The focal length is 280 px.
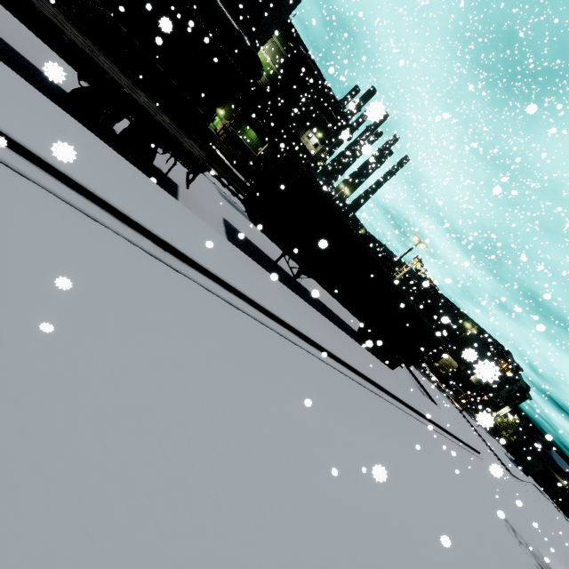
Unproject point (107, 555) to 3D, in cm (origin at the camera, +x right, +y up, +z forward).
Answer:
(-135, -206, 217)

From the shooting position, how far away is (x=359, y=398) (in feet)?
31.3

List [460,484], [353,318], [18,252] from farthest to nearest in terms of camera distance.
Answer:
[353,318], [460,484], [18,252]

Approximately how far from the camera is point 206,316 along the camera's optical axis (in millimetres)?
5652

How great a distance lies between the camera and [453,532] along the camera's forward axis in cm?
782

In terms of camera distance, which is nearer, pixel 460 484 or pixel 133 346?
pixel 133 346

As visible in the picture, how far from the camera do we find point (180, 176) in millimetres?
12383

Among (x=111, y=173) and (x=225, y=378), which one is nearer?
(x=225, y=378)

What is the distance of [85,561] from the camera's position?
6.75ft

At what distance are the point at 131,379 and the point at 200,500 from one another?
153cm

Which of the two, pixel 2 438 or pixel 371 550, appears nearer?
pixel 2 438

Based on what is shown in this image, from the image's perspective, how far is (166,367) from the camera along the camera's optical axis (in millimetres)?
3906

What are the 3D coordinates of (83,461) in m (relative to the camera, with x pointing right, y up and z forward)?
(-1.73, -1.53, 2.45)

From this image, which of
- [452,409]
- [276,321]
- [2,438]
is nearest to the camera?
[2,438]

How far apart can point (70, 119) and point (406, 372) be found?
27904 millimetres

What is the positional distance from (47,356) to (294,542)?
142 inches

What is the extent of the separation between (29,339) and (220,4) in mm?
22544

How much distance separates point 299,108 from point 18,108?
38304 mm

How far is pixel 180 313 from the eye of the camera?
5035 mm

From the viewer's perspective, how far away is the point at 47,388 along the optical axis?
104 inches

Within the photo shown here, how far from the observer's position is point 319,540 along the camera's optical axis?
3906 millimetres

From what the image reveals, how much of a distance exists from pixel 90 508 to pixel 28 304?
2104mm

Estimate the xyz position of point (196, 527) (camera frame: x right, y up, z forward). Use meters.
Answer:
(-0.86, -2.39, 2.79)
